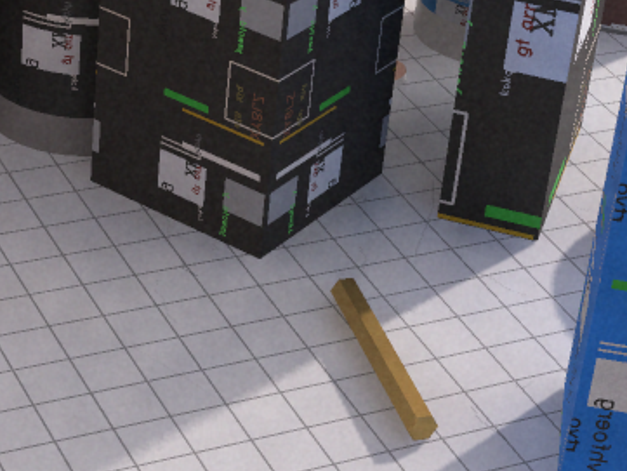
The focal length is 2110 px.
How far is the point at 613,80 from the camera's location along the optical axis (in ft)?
2.659

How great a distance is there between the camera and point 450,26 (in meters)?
0.807

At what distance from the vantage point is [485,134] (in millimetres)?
691

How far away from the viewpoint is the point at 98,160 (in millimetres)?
704

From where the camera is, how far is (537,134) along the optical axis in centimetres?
68.5

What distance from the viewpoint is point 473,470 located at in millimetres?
600

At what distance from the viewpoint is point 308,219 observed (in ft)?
2.290

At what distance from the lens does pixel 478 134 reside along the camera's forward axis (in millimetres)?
692
